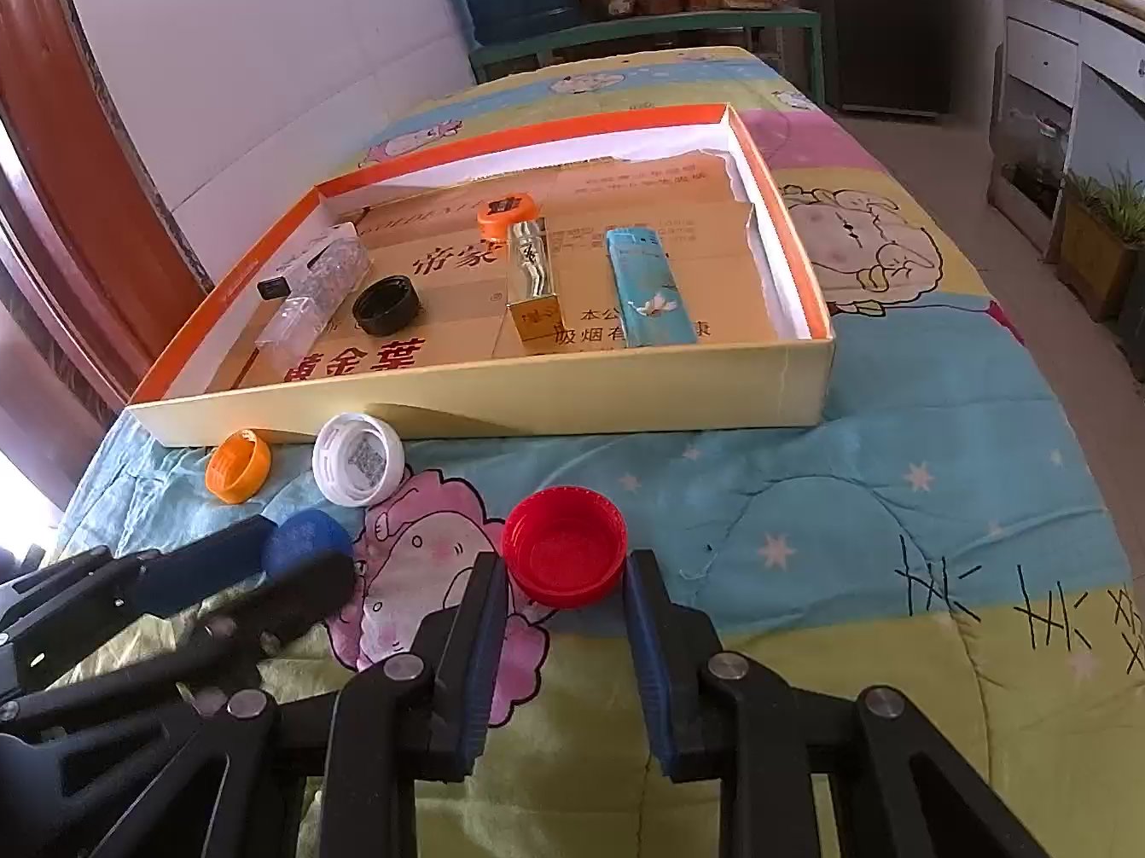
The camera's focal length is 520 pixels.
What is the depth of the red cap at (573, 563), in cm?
12.9
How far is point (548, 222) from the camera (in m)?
0.248
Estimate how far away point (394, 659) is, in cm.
7.9
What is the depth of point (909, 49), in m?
1.351
